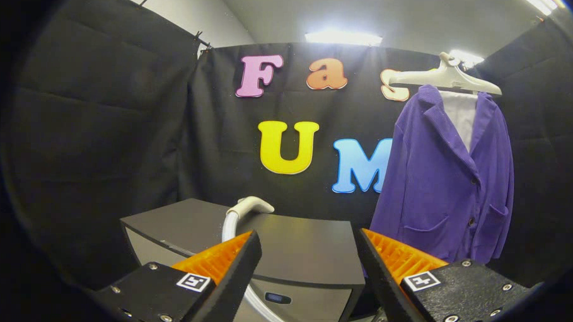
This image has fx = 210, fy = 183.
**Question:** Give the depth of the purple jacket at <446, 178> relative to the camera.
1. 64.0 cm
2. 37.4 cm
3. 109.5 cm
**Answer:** 2.

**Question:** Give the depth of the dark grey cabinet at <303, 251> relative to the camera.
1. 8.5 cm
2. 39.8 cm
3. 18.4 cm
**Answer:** 2.

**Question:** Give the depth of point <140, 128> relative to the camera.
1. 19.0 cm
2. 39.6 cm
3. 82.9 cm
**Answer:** 3.

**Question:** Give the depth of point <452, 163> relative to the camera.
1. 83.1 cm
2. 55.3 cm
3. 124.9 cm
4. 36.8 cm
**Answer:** 4.

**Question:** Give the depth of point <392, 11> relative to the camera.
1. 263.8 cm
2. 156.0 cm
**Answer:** 2.

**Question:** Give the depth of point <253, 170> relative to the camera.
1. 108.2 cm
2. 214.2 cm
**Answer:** 1.

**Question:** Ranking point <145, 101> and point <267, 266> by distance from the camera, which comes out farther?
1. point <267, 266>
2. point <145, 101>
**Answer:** 2.

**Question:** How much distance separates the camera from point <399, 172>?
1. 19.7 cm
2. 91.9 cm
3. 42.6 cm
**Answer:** 3.

